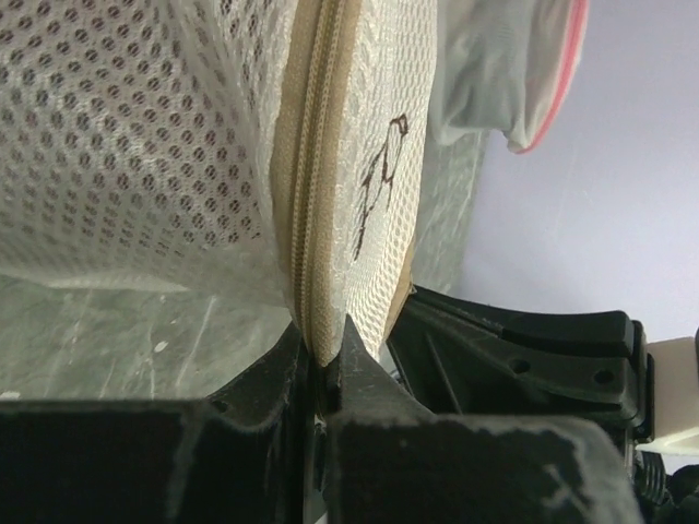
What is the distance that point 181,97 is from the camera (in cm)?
10.6

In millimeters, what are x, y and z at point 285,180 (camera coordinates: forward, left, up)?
(97, 13, 17)

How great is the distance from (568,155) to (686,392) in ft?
1.727

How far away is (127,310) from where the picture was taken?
0.790 feet

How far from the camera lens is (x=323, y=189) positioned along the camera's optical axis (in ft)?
0.316

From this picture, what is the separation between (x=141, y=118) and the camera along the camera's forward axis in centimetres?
10.7

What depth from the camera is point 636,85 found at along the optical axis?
0.596 meters

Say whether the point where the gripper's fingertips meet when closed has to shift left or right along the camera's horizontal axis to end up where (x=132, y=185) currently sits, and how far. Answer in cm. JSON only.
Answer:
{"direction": "left", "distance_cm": 4.5}

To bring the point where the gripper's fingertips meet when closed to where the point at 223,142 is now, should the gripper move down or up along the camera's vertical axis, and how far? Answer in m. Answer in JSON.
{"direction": "up", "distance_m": 0.046}

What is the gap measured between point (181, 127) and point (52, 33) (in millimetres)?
33

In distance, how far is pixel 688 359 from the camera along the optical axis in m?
0.202

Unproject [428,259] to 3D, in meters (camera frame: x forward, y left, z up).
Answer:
(0.579, -0.097, 0.003)

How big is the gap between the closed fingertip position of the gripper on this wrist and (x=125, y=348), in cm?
14.9

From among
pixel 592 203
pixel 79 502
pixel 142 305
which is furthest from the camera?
pixel 592 203

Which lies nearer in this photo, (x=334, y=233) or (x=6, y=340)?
(x=334, y=233)

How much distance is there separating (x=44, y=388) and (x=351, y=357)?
0.605ft

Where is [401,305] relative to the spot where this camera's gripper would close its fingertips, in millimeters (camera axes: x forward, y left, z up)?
(74, -31, -2)

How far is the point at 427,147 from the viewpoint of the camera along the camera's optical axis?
0.496m

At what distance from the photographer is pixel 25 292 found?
0.645 feet

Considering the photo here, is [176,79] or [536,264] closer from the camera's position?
[176,79]

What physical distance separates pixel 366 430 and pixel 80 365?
23.7 cm

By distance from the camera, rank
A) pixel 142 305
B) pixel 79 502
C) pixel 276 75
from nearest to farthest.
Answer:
pixel 79 502
pixel 276 75
pixel 142 305

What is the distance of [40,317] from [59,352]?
21 mm

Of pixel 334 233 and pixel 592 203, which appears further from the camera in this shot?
pixel 592 203

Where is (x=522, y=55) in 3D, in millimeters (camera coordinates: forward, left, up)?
(332, -122, 146)

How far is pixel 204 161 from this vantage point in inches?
4.32

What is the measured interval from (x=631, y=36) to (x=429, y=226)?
0.359 meters
